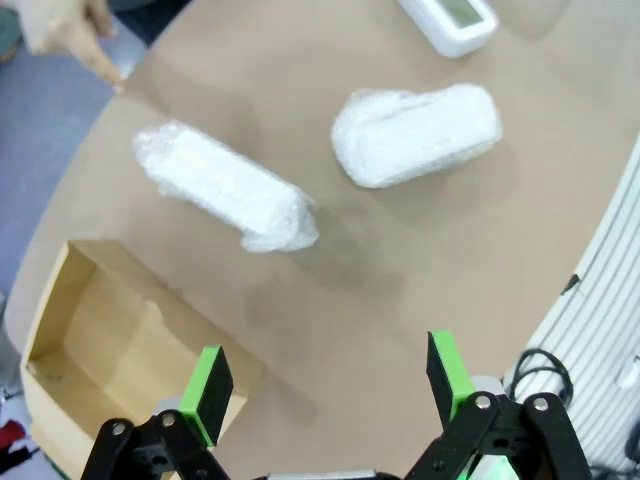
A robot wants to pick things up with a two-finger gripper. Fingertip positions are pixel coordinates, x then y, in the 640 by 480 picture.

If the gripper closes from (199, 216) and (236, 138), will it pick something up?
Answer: Yes

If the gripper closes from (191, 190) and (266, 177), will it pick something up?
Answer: No

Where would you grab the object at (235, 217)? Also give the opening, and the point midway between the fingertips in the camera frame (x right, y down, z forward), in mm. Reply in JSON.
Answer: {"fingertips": [[206, 217], [249, 149]], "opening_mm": 77, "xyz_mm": [-91, -59, 337]}

